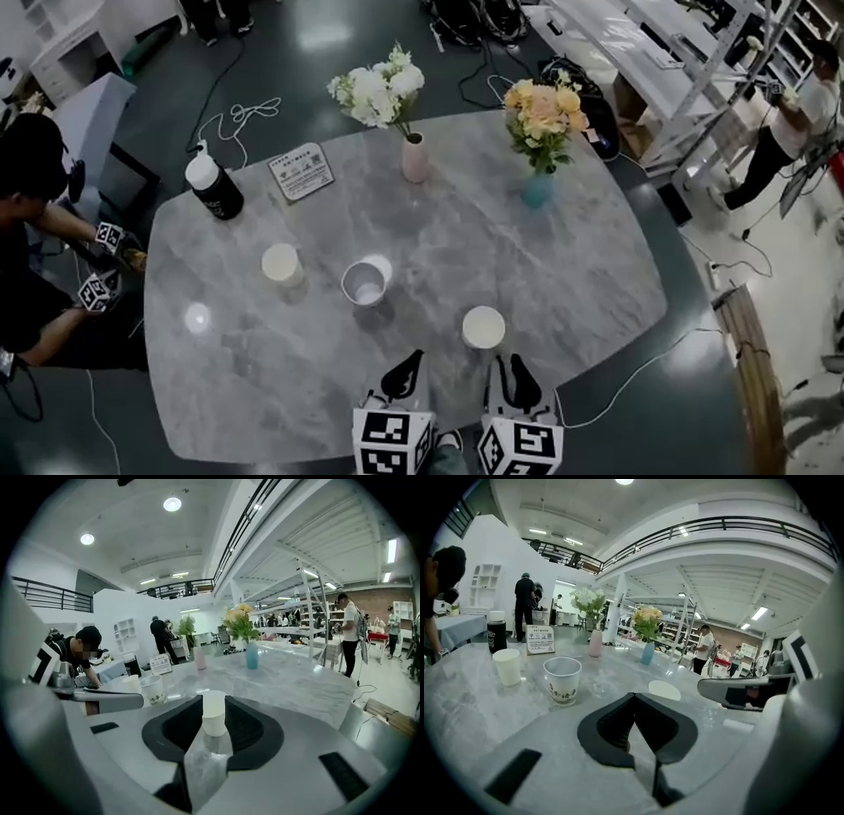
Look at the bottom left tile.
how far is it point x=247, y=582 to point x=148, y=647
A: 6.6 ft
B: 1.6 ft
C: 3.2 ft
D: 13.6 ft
D
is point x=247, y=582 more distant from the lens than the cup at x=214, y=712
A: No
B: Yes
B
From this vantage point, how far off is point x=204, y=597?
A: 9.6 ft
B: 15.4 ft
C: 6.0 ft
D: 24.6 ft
B
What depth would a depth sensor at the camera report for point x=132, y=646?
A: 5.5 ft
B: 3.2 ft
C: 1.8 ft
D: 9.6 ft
D
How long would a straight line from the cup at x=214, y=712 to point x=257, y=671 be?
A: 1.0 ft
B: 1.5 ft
A
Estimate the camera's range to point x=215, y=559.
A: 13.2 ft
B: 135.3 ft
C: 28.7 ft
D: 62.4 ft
A
